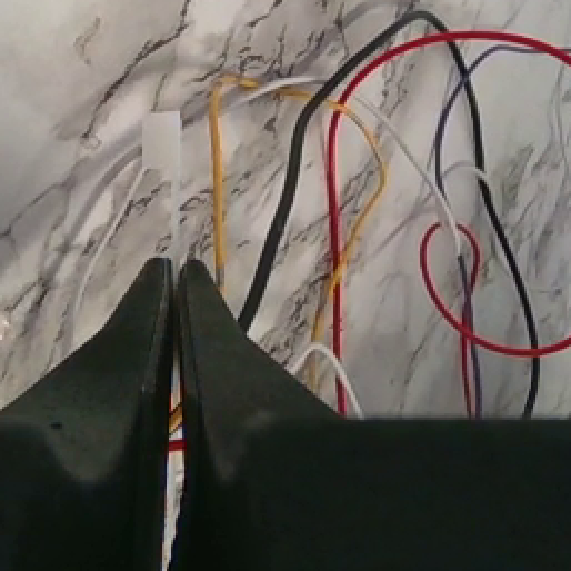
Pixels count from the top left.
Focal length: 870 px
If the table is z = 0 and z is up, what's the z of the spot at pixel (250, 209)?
0.0 inches

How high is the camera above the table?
4.7 inches

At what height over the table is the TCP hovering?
0.8 inches

